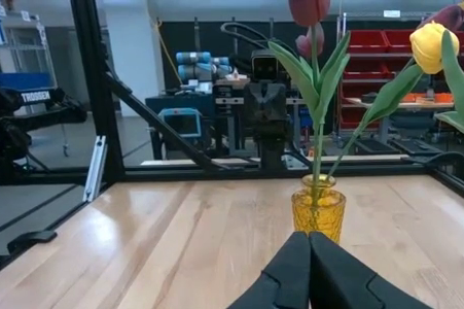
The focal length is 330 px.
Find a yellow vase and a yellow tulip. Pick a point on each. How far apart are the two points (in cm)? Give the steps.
Yellow vase: at (314, 219), depth ≈ 43.3 cm
Yellow tulip: at (426, 37), depth ≈ 29.3 cm
Offset across the image ≈ 19.5 cm
Depth offset = 43.3 − 29.3 = 14.0 cm
Distance = √(offset across the image² + depth offset²) = √(19.5² + 14.0²) = 24.0 cm
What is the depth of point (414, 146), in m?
2.33
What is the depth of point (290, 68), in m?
0.33
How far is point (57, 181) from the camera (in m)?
0.75
